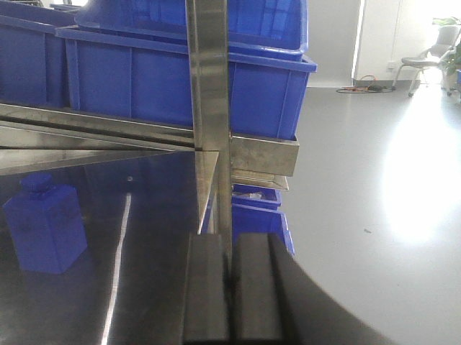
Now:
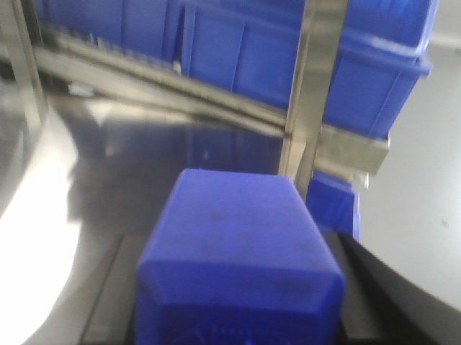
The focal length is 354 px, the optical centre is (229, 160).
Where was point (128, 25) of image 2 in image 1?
[2, 72]
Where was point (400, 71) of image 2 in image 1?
[290, 69]
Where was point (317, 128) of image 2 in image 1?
[226, 135]
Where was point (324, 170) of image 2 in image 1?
[244, 182]
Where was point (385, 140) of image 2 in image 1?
[294, 140]
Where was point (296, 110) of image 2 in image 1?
[201, 121]
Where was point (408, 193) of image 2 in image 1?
[330, 213]
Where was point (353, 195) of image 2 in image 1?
[279, 214]
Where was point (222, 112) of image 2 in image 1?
[125, 142]
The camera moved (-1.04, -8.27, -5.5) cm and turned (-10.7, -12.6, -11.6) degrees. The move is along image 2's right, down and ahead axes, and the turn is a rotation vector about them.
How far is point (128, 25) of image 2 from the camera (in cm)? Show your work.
Same point in image 1: (2, 72)
Lens distortion: small
Without the rotation = (2, 72) rotated by (10.7, 12.6, 11.6) degrees = (114, -25)
Shift in y = -25 - 25 = -50 px
Pixels from centre = -25 - 160 = -185 px
Depth = (focal length * move down - pixels from centre * move ahead) / shift = (354 * (-8.27) - (-185) * (-5.5)) / (-50) = (-2927.58 - 1017.5) / (-50) = -3945.08 / (-50) = 78.9 cm
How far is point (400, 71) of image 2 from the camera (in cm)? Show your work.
Same point in image 1: (290, 69)
Lens distortion: small
Without the rotation = (290, 69) rotated by (10.7, 12.6, 11.6) degrees = (409, 10)
Shift in y = 10 - 71 = -61 px
Pixels from centre = 10 - 160 = -150 px
Depth = (focal length * move down - pixels from centre * move ahead) / shift = (354 * (-8.27) - (-150) * (-5.5)) / (-61) = (-2927.58 - 825) / (-61) = -3752.58 / (-61) = 61.5 cm
